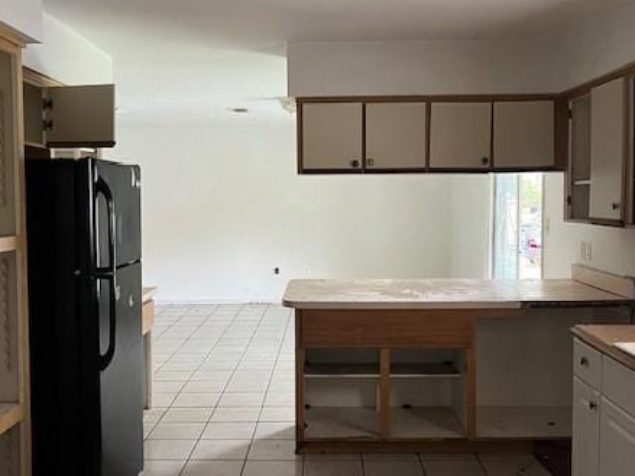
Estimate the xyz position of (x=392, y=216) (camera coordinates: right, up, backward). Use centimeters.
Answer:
(100, 29, -844)

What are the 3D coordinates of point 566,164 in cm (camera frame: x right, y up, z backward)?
(151, 45, -385)

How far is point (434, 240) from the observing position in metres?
8.41

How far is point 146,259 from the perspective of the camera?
28.4 ft

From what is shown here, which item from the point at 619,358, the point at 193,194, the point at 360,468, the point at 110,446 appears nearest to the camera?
the point at 619,358

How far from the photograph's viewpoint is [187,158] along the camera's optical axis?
8.46 meters

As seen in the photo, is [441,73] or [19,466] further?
[441,73]

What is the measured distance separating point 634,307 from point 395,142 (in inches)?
63.0

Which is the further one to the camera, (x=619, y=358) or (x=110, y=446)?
(x=110, y=446)

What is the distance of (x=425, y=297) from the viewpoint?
353 cm

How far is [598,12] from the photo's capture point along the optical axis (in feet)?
10.6

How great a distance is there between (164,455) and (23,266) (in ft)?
5.20

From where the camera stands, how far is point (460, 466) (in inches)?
135

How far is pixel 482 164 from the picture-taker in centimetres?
388

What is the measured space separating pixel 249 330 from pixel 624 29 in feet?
16.2

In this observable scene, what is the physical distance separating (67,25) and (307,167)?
1556mm

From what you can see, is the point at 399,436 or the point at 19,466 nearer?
the point at 19,466

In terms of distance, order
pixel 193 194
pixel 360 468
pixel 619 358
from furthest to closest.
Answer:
pixel 193 194 → pixel 360 468 → pixel 619 358

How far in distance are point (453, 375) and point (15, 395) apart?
2273mm

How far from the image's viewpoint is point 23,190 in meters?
2.52

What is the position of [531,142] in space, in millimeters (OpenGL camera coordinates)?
(1303, 582, -3856)

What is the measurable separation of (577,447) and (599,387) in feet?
1.22

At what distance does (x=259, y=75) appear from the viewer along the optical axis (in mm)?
4886
